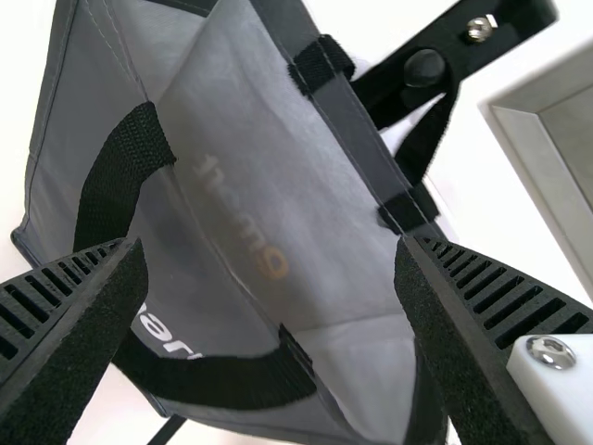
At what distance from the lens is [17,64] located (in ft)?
1.567

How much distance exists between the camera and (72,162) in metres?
0.253

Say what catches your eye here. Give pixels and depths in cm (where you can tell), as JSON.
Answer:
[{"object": "black hook bracket", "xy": [425, 74], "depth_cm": 21.9}, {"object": "bag", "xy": [306, 222]}]

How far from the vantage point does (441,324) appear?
0.082 meters

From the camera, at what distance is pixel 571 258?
0.387 metres

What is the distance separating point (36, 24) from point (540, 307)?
0.543 metres

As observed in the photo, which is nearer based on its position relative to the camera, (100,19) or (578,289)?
(100,19)

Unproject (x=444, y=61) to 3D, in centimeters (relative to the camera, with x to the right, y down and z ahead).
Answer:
(8.6, -9.4, 21.2)

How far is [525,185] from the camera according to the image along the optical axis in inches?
14.75

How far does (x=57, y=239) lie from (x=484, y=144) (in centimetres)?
43.5

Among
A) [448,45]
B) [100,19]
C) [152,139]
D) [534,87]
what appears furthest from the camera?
[534,87]

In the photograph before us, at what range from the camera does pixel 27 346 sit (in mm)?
68

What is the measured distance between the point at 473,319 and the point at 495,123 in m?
0.347

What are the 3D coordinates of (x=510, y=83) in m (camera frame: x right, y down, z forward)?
(0.198, -0.129, 0.335)

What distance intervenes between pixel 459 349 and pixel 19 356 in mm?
84

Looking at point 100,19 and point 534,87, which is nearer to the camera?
point 100,19

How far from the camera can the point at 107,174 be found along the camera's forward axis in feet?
0.527

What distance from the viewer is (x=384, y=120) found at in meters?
0.248
